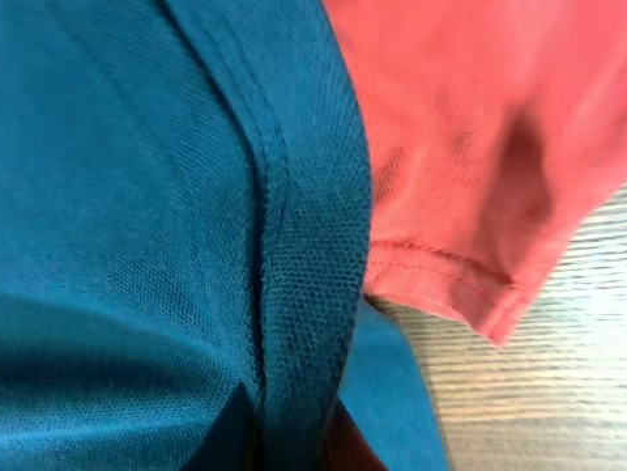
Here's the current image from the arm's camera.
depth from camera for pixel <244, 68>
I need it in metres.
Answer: About 0.097 meters.
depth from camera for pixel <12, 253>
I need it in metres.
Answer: About 0.126 meters.
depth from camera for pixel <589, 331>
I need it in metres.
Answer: About 0.130 meters.
